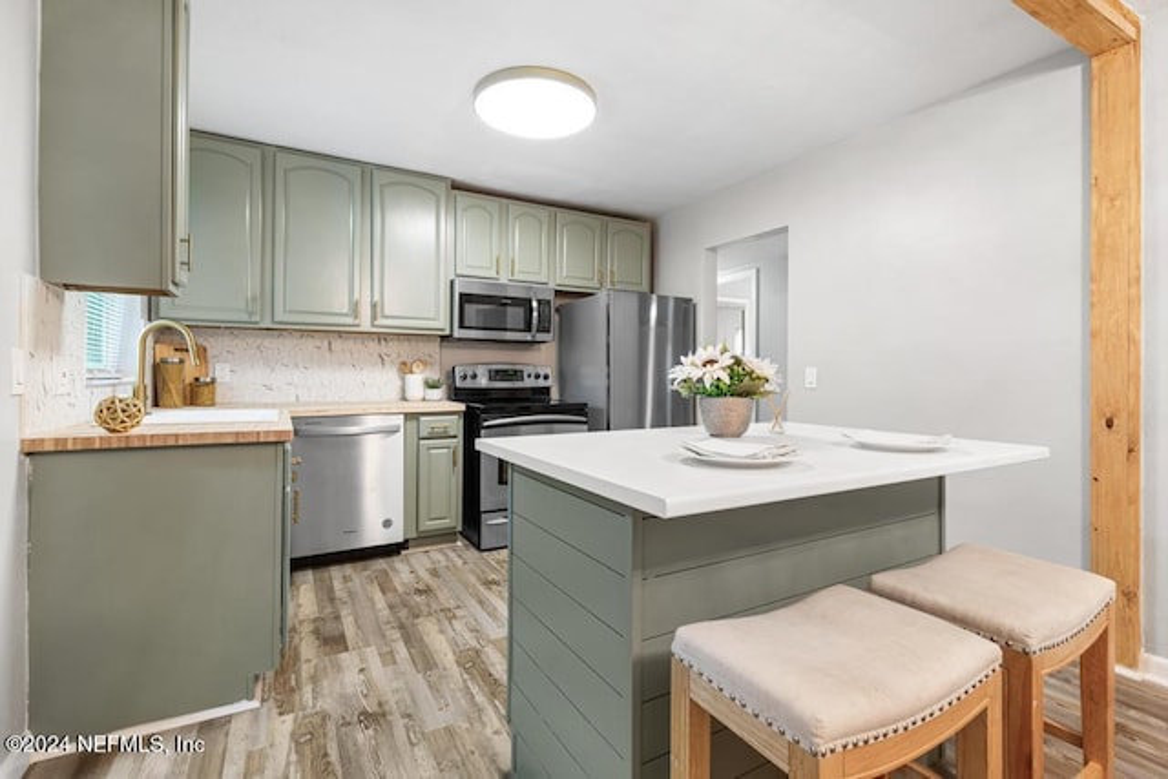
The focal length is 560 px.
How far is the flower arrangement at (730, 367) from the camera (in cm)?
153.3
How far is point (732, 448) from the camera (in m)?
1.273
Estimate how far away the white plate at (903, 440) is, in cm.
152.0
